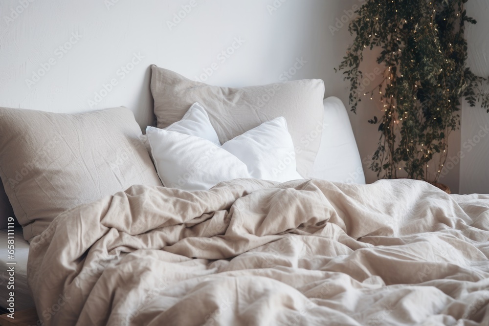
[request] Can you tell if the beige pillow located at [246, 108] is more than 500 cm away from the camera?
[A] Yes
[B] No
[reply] B
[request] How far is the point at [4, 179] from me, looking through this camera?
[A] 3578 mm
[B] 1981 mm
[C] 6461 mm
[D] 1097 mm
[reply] B
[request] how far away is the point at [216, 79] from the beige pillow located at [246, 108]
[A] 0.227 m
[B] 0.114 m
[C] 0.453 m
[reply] A
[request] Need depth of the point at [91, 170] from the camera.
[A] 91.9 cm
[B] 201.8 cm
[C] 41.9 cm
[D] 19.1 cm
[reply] B
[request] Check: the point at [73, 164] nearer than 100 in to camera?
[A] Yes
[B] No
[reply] A
